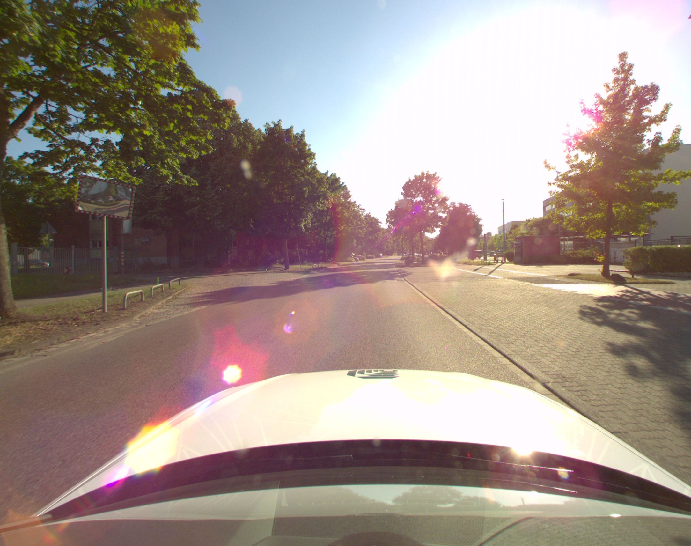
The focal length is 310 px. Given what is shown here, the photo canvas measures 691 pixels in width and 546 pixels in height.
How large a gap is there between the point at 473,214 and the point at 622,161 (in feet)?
173

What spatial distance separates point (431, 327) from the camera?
6.41m

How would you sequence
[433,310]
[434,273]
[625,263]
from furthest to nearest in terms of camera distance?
[434,273]
[625,263]
[433,310]

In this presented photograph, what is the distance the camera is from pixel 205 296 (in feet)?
40.8

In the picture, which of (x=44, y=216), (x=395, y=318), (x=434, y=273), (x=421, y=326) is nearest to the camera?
(x=421, y=326)

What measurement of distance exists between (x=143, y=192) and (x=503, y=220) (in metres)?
35.5

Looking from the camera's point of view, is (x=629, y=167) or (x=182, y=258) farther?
(x=182, y=258)

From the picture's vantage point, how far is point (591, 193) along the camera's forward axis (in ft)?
38.3

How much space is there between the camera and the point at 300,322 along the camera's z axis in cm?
708

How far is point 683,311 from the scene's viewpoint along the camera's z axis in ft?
20.9

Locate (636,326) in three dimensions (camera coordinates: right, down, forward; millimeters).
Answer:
(5483, 991, 5481)

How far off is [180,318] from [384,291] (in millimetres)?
7353

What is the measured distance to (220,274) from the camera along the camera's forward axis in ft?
82.3

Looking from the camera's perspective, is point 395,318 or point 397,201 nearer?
point 395,318

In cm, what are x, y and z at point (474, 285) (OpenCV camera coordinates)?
(582, 55, 1349)

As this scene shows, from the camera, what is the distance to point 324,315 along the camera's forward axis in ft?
25.5

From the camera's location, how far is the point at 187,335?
6.54 m

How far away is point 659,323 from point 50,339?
11.5 metres

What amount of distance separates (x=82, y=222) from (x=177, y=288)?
39.4 metres

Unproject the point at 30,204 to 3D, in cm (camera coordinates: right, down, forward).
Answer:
(-3368, -741, 3557)

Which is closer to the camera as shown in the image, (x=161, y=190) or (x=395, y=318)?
(x=395, y=318)

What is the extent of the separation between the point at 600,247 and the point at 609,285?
29.2 meters

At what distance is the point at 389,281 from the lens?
17.3m
